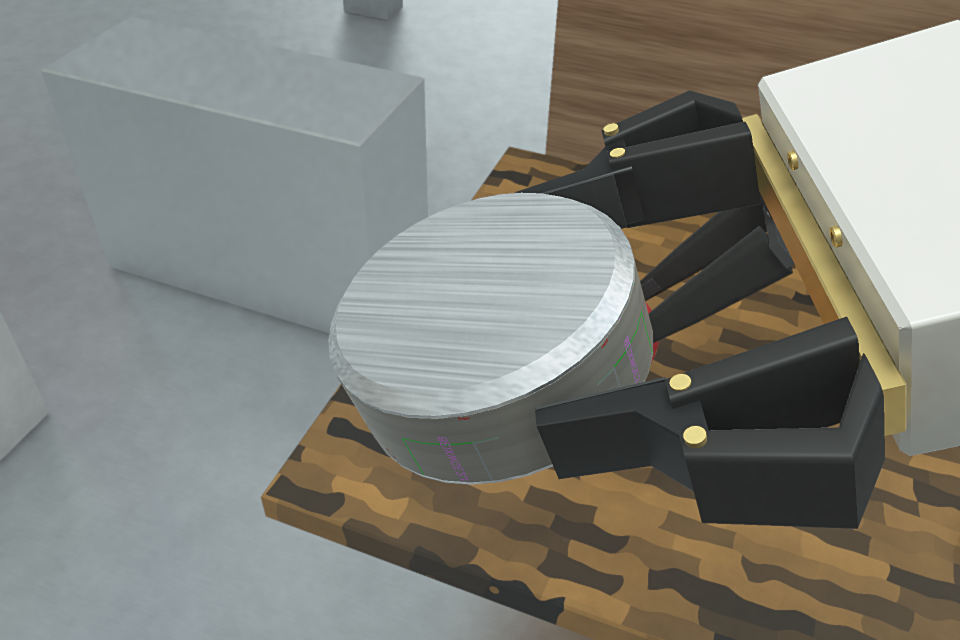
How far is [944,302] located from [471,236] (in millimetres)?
121

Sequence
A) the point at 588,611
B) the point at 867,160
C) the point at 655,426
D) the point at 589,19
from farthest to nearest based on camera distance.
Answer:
the point at 589,19 > the point at 588,611 > the point at 867,160 > the point at 655,426

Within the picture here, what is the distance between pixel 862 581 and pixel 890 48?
0.468m

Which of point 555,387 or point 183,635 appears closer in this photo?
point 555,387

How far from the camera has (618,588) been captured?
1.939ft

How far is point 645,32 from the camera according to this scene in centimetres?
106.1

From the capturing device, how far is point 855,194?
0.199 metres

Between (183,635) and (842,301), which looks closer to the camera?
(842,301)

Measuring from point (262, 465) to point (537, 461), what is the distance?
4.449 ft

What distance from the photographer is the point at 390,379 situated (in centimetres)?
20.9

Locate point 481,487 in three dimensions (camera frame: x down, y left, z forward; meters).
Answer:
(0.127, -0.001, 0.651)

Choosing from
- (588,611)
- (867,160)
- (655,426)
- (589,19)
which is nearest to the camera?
(655,426)

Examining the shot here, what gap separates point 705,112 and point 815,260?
7.8 centimetres

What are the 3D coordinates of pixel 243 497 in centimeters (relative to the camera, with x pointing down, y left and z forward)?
(29.7, 39.6, 144.2)

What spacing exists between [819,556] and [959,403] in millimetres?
478

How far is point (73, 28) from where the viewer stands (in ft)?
8.984

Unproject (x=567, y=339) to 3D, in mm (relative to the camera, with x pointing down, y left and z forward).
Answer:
(5, -20, 200)

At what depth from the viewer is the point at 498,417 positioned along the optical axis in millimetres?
200

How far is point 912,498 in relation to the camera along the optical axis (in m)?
0.651

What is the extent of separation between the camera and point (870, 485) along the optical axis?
6.92 inches

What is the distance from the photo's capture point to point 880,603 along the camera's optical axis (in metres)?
0.587

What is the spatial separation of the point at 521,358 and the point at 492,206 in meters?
0.066
